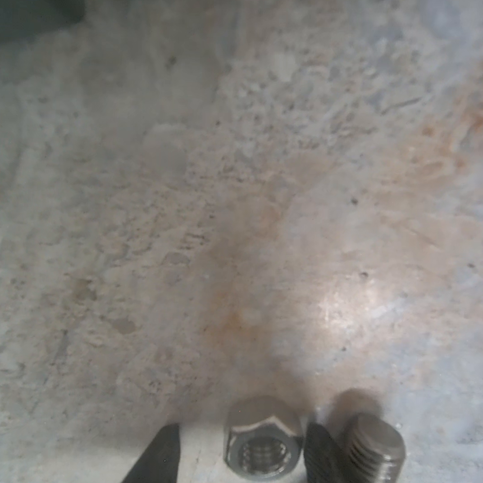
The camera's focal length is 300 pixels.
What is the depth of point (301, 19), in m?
0.061
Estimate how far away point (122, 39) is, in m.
0.061
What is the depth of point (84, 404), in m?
0.091
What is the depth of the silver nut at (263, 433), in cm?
8.9
